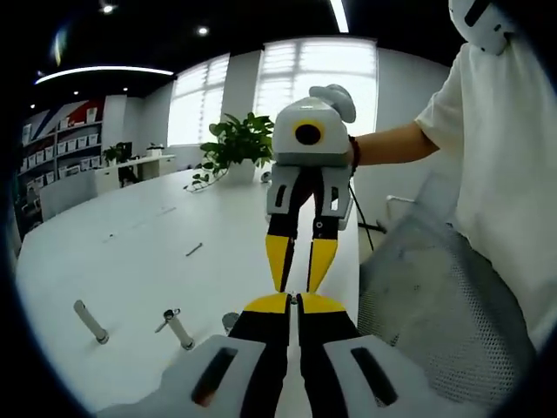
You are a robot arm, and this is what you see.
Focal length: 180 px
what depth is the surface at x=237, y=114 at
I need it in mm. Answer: 2504 millimetres
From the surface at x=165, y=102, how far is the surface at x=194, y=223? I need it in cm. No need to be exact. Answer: 449 centimetres
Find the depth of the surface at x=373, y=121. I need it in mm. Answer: 1990 millimetres
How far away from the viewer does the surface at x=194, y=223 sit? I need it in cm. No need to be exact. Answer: 45 centimetres
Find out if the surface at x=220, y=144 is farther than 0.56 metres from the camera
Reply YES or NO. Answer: YES
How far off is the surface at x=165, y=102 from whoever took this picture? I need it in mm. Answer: 2960 millimetres
